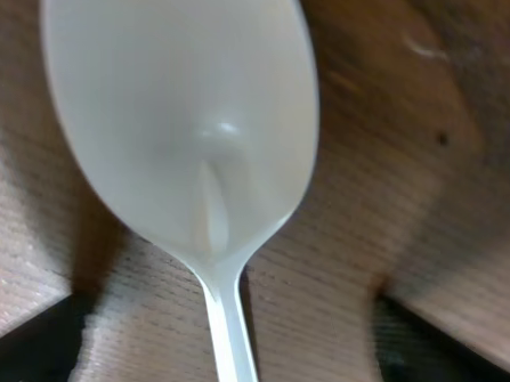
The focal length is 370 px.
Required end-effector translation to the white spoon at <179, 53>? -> 1 cm to the left / 6 cm up / 1 cm back
